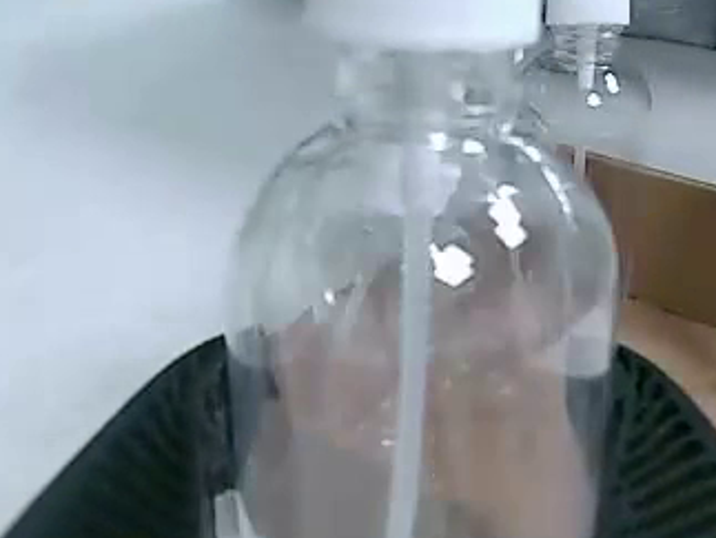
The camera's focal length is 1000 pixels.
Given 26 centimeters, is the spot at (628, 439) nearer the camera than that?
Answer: Yes
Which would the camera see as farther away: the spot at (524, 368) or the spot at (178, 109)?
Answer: The spot at (178, 109)
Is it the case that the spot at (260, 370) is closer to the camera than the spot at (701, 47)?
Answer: Yes
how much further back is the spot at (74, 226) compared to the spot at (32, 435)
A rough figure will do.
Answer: ~9 centimeters
